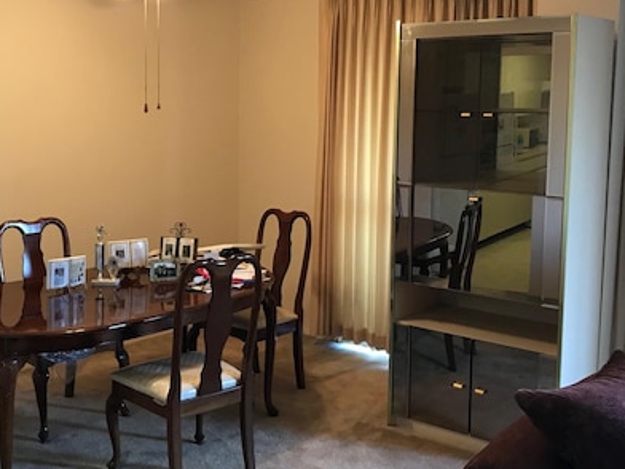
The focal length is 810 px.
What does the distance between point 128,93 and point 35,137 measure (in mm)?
711

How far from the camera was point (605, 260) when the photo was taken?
3.89 m

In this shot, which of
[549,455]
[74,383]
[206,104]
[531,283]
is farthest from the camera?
[206,104]

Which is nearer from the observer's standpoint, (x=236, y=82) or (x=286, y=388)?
(x=286, y=388)

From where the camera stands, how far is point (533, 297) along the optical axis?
3.60 meters

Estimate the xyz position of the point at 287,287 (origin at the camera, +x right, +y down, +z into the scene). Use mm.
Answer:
(-176, 372, 5709)

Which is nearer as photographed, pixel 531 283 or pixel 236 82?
pixel 531 283

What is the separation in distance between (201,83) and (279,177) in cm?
85

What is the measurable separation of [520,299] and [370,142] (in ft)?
5.49

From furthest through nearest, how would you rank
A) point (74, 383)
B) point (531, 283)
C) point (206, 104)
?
point (206, 104)
point (74, 383)
point (531, 283)

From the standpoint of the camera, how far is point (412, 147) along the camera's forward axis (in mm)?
3825

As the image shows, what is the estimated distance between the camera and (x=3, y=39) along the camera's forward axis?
436 cm

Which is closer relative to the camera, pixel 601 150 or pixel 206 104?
pixel 601 150

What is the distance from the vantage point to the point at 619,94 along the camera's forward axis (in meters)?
3.79

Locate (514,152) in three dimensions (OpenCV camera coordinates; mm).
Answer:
(884, -363, 3602)

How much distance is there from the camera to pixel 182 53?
17.5ft

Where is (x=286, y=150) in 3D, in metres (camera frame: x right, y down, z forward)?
(-0.18, -0.58, 5.56)

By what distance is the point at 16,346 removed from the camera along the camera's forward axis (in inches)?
117

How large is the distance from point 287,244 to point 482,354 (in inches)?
50.0

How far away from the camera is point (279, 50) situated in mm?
5476

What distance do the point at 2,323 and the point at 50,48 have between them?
2082 mm

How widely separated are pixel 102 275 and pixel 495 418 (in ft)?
6.30

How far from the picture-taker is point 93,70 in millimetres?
4809
